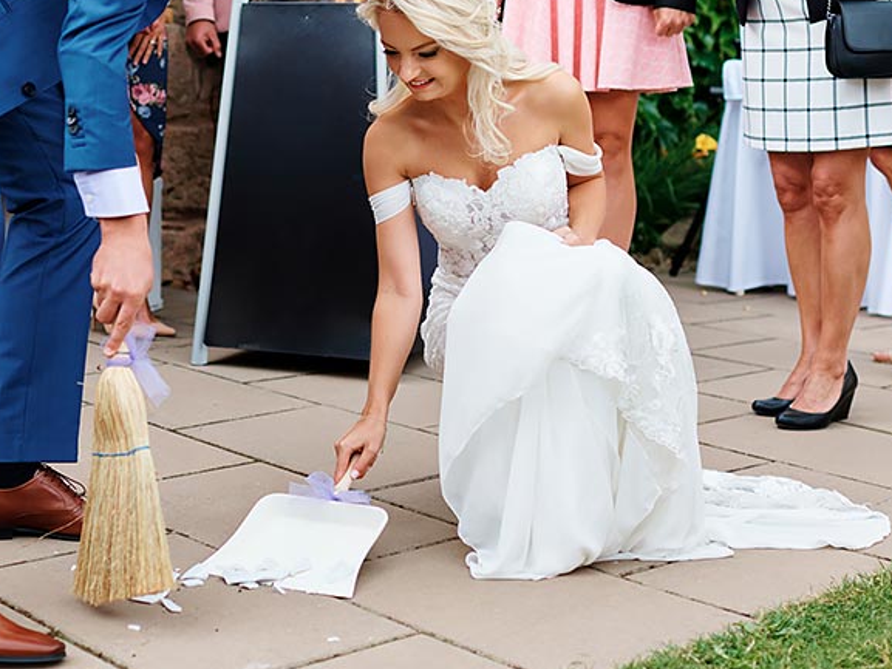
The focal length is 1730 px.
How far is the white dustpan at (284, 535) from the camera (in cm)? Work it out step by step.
Edge pixels: (179, 575), (354, 589)
Physical size: about 31.3 cm
Apparent size = sqrt((354 - 179)^2 + (589 - 575)^2) = 176 px
Distance from the camera = focal length * physical size / apparent size = 1730 * 31.3 / 176 = 307.7 cm
